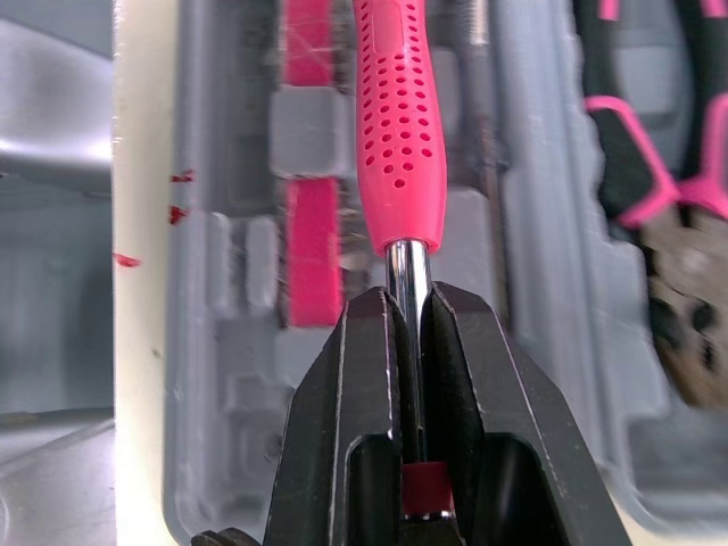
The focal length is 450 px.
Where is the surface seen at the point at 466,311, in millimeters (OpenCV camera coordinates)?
(17, 6, 76)

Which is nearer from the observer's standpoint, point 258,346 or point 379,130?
point 379,130

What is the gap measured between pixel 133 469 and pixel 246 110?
12.5 cm

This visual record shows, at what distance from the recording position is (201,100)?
5.66 inches

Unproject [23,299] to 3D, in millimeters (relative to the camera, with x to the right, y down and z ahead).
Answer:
(-579, 45, 747)

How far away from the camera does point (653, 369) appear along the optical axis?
0.127 metres

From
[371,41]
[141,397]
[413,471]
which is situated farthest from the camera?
[141,397]

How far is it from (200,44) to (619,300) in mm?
152

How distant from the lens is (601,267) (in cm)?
12.7

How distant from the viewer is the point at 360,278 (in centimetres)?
13.7

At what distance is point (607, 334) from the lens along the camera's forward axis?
126 mm

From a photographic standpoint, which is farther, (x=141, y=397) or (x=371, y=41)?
(x=141, y=397)

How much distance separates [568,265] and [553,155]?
0.106 feet

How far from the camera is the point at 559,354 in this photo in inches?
4.91

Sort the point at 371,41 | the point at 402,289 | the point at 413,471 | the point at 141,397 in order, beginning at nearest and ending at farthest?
the point at 413,471 → the point at 402,289 → the point at 371,41 → the point at 141,397

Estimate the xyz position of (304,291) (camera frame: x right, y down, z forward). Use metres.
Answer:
(-0.018, 0.005, 0.133)

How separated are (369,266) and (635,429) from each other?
0.300 feet

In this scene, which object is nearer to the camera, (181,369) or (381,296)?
(381,296)

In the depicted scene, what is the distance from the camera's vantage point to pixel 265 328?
0.138 m

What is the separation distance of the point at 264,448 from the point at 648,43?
0.173 meters

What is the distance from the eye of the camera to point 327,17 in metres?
0.143

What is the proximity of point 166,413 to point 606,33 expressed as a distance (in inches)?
6.92

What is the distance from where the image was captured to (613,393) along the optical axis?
125mm
